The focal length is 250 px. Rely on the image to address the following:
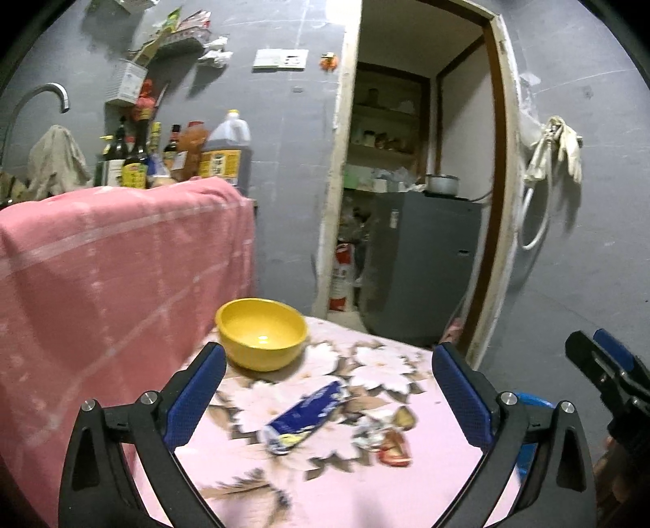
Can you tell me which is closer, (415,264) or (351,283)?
(415,264)

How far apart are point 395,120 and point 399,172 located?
0.471m

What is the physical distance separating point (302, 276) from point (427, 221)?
0.693 m

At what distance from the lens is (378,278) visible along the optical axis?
136.0 cm

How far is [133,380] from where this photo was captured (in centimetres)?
18.6

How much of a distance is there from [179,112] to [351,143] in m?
1.477

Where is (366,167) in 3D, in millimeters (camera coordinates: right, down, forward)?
(332, -885, 1922)

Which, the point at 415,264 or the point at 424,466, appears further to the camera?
the point at 415,264

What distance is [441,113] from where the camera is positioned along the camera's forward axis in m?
1.534

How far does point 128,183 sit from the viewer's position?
18.21 inches

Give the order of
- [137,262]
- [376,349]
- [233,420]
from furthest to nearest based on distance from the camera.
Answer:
[376,349] > [233,420] > [137,262]

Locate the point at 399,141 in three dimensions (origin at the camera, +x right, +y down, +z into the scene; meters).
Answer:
(0.606, -1.090, 1.795)

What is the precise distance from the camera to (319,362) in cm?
36.8

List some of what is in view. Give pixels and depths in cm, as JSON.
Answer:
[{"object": "pink flowered table", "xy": [337, 479], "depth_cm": 18.3}, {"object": "small red wrapper", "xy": [394, 447], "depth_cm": 21.9}, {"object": "pink cloth", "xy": [114, 276], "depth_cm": 16.0}, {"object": "yellow bowl", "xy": [262, 333], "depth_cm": 40.0}, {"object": "blue wrapper", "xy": [305, 414], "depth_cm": 26.4}]

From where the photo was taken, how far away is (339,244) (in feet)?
5.572

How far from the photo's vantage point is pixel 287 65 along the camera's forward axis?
577 mm

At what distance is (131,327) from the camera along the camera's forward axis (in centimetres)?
18.6

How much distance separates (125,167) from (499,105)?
1.372 m
